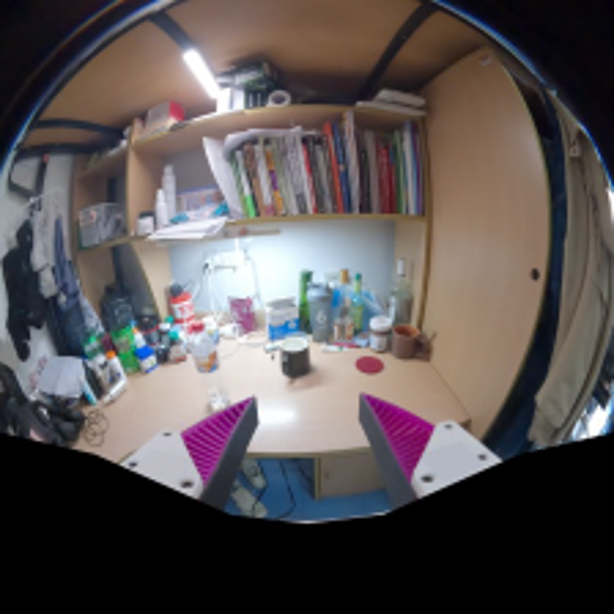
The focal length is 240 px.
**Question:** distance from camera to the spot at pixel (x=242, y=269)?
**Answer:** That's 1.09 metres.

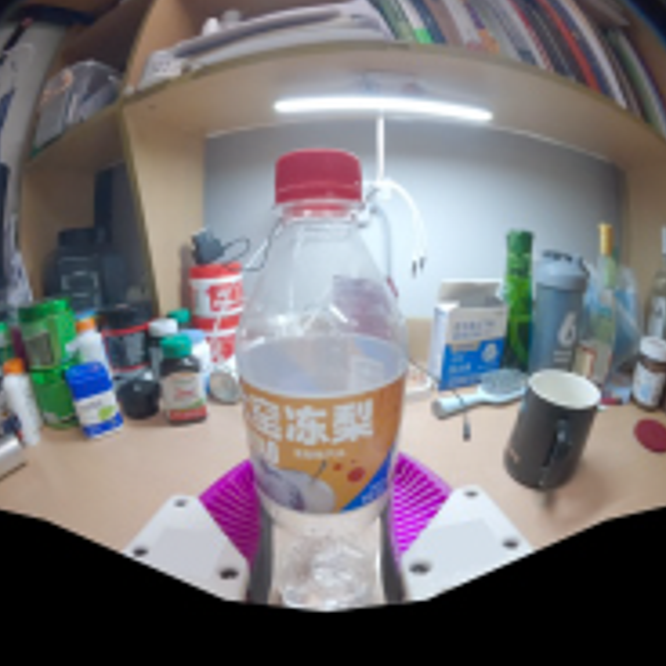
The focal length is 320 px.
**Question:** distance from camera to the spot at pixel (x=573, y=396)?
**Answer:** That's 0.24 metres.

